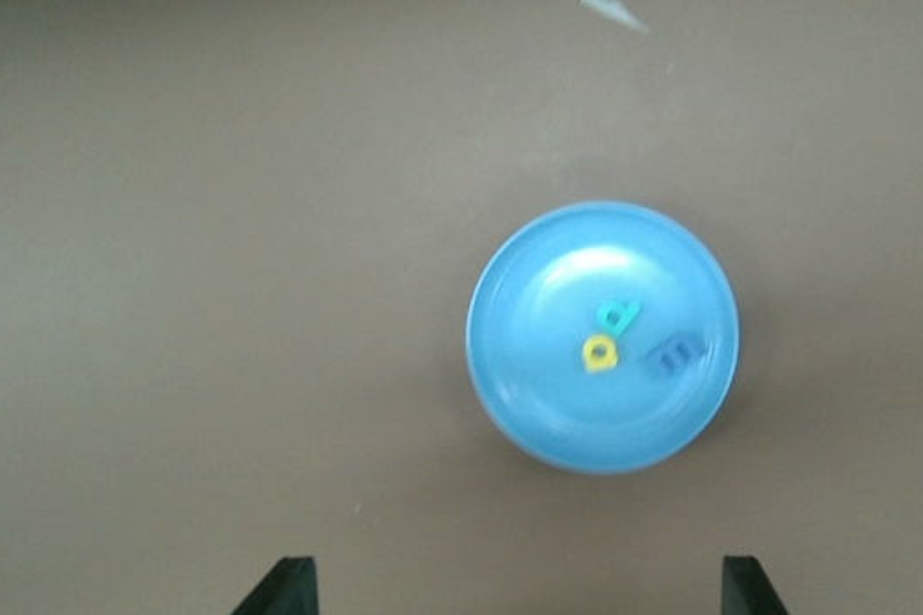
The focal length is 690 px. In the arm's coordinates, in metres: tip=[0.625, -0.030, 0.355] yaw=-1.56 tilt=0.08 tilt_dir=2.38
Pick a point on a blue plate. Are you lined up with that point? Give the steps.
Blue plate: at (601, 330)
Going straight down, the gripper lands at: (579, 325)
Offset right in the picture ≈ 0.016 m
Offset up in the picture ≈ -0.004 m
Picture right, in the arm's axes = (cos(yaw), sin(yaw)) = (cos(-1.56), sin(-1.56)) = (0.011, -1.000)
Picture up, in the arm's axes = (-sin(yaw), cos(yaw)) = (1.000, 0.011)
Move = offset right · picture right + offset up · picture up = 0.016 · (0.011, -1.000) + (-0.004) · (1.000, 0.011) = (-0.004, -0.016) m
Goal = tip + move = (0.625, -0.030) + (-0.004, -0.016) = (0.621, -0.046) m
Length of the move = √((-0.004)² + (-0.016)²) = 0.016 m
Lined up (within 0.02 m)? 0.016 < 0.02, so yes
